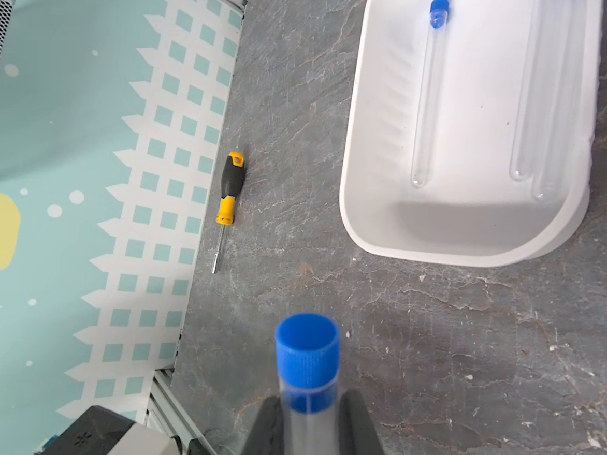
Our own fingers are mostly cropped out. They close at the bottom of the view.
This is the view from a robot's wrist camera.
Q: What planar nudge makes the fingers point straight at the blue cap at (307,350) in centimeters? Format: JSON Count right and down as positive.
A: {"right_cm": 0.0, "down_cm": -2.5}
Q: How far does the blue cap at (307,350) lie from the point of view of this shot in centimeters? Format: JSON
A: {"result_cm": 8.5}
